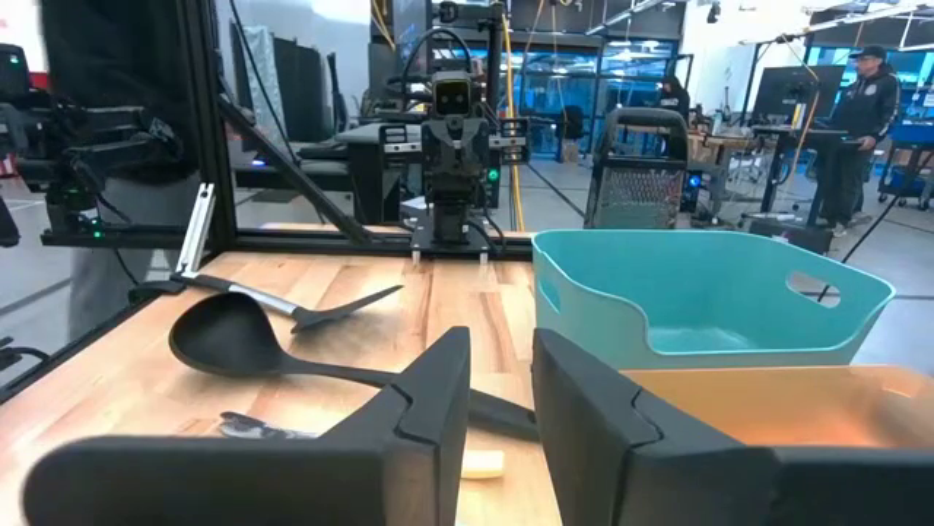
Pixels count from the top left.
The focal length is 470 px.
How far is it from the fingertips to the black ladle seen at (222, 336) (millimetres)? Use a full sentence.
From the end effector fingertips to the black ladle seen at (222, 336) it is 386 mm.
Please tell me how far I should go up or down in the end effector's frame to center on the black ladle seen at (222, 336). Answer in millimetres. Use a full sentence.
For the arm to point straight at the black ladle seen at (222, 336), its up/down shift in the gripper frame is 150 mm down.
